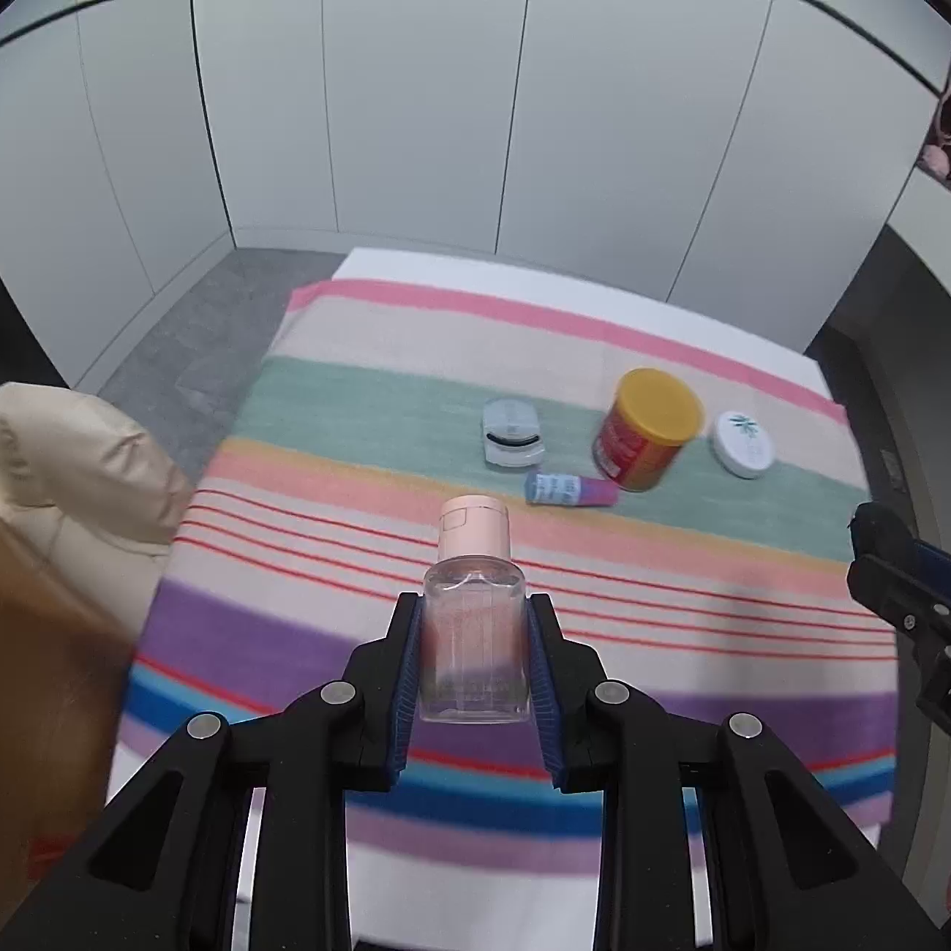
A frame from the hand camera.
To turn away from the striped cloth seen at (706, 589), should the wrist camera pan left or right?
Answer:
Left.
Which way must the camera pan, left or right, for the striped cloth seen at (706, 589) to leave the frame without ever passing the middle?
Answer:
Left.
